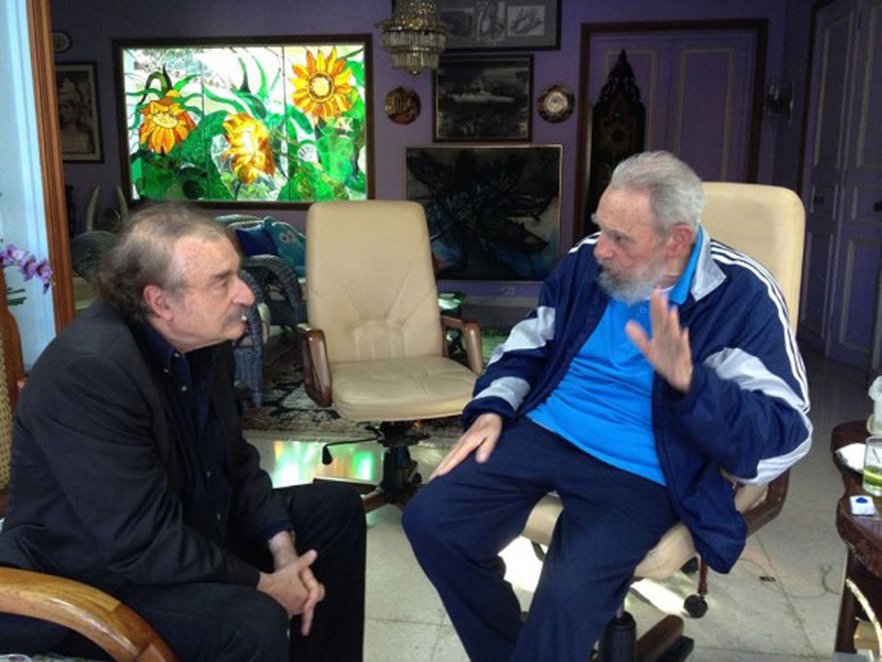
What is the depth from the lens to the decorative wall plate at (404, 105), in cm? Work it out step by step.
Edge pixels: (402, 86), (402, 125)
Physical size across the view: about 32.0 cm
Apparent size = 125 - 86 = 39 px
Focal length: about 800 px
Distance from the camera = focal length * physical size / apparent size = 800 * 32.0 / 39 = 656.4 cm
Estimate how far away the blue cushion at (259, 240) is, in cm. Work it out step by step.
Edge pixels: (235, 229), (278, 254)
Physical size across the view: about 33.9 cm
Apparent size = sqrt((278 - 235)^2 + (254 - 229)^2) = 50 px
Distance from the camera = focal length * physical size / apparent size = 800 * 33.9 / 50 = 542.4 cm
